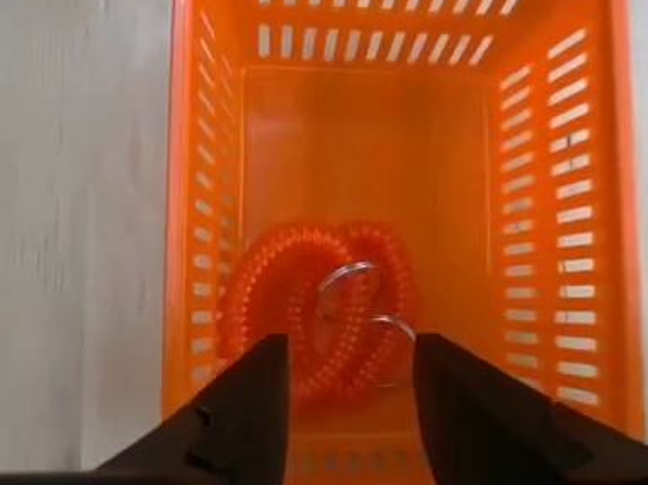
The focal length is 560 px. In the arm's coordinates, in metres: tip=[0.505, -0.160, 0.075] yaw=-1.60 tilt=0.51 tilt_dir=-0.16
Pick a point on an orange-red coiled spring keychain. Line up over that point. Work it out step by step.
Orange-red coiled spring keychain: at (310, 264)
Going straight down, the gripper lands at: (324, 351)
Offset right in the image: about -0.006 m
Offset up in the image: about 0.025 m
Image right, in the arm's axes = (cos(yaw), sin(yaw)) = (cos(-1.60), sin(-1.60)) = (-0.029, -1.000)
Image up, in the arm's axes = (-sin(yaw), cos(yaw)) = (1.000, -0.029)
Move = offset right * image right + offset up * image up = -0.006 * (-0.029, -1.000) + 0.025 * (1.000, -0.029) = (0.025, 0.005) m
Goal = tip + move = (0.505, -0.160) + (0.025, 0.005) = (0.530, -0.155) m
Distance to move = sqrt(0.025^2 + 0.005^2) = 0.025 m
Lined up to begin with (within 0.02 m)? 0.025 >= 0.02, so no
